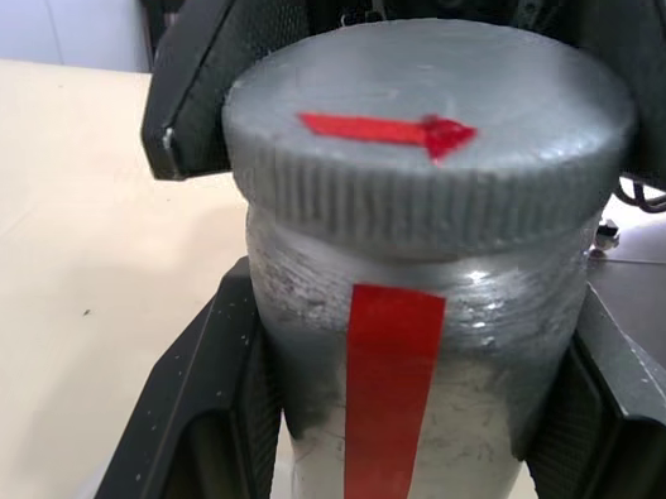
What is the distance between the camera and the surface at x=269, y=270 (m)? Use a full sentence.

The distance from the camera to the surface at x=269, y=270 is 0.063 m.

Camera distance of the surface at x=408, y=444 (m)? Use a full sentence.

The z-distance from the camera to the surface at x=408, y=444 is 0.066 m.

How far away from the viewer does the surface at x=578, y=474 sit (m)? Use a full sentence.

From the viewpoint of this photo, the surface at x=578, y=474 is 0.064 m away.

